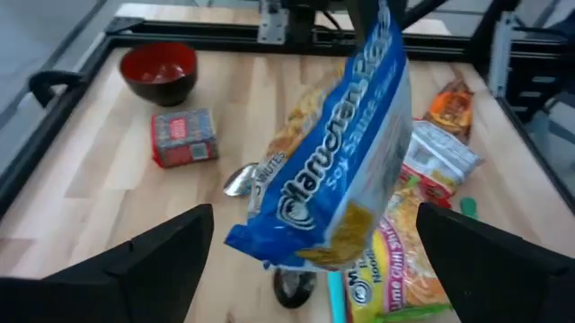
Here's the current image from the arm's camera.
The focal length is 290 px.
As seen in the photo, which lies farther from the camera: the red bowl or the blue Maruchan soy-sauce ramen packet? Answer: the red bowl
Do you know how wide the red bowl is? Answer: 0.110 metres
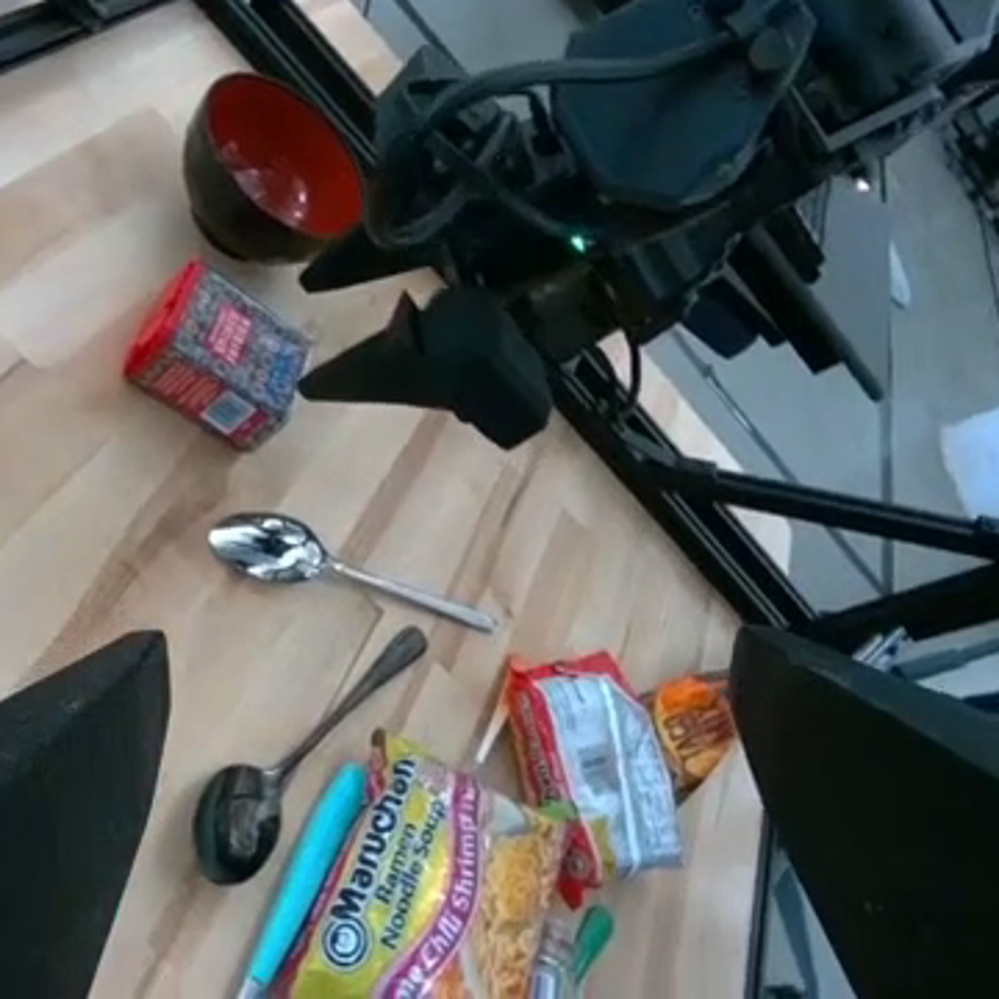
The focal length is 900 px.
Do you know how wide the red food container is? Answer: 0.083 metres
